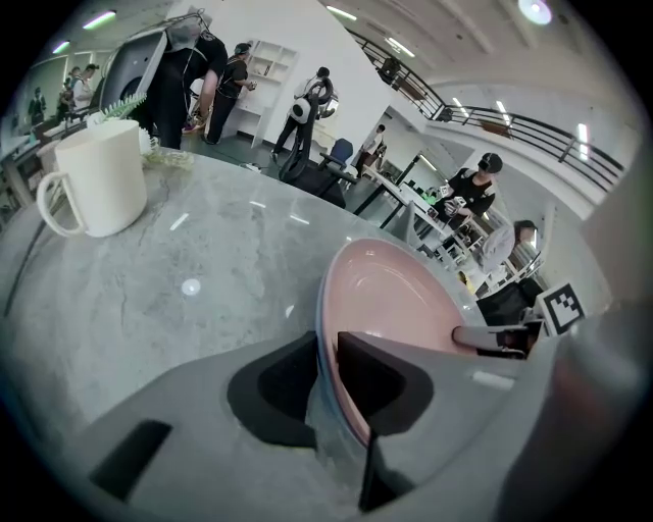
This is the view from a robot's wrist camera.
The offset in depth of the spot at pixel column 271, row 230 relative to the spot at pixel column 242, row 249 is 38 millimetres.
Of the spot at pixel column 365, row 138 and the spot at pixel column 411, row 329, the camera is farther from the spot at pixel column 365, row 138.
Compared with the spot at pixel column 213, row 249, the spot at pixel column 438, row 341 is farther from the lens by 35 millimetres.
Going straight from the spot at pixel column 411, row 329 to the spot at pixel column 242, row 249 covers 222 millimetres.
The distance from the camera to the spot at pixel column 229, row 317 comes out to 106 millimetres.
